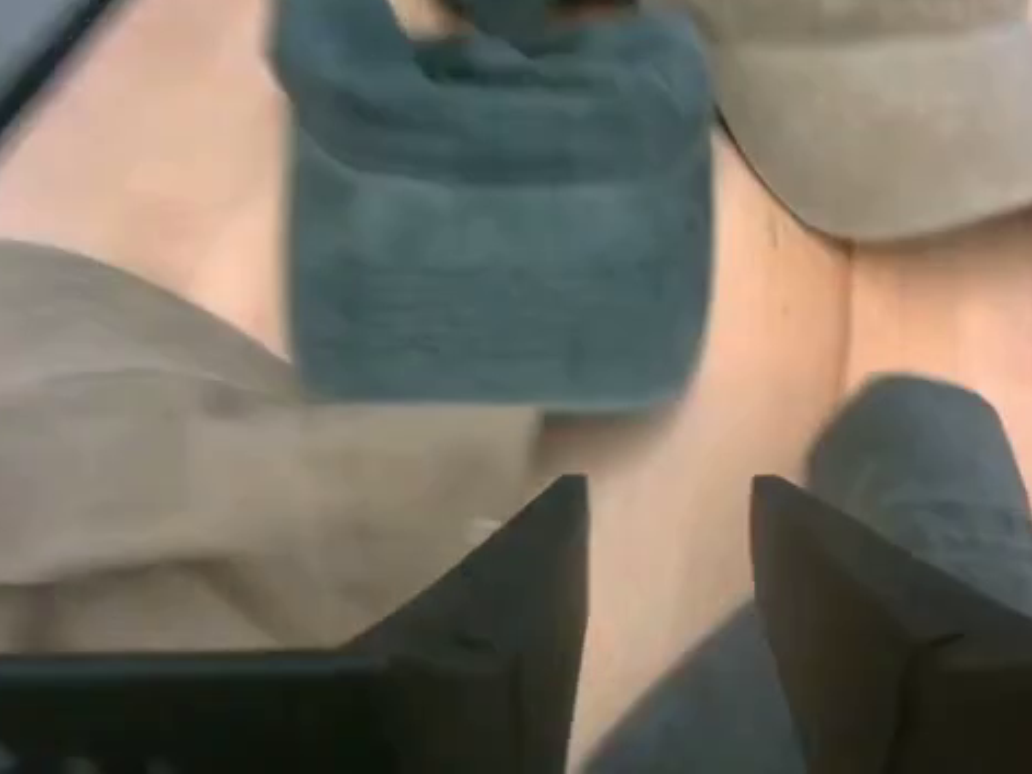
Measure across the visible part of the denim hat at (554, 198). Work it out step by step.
True size ≈ 13.8 cm
Endpoints: (291, 198), (709, 198)
Size in the image = 709 - 291 = 418 px
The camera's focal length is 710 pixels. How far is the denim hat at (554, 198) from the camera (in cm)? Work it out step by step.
Depth = focal length * true size / size in the image = 710 * 13.8 / 418 = 23.4 cm
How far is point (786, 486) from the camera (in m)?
0.101
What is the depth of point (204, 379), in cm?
17.9
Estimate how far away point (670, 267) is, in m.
0.233
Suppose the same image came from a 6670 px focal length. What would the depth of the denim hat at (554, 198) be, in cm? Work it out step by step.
Depth = focal length * true size / size in the image = 6670 * 13.8 / 418 = 220.2 cm
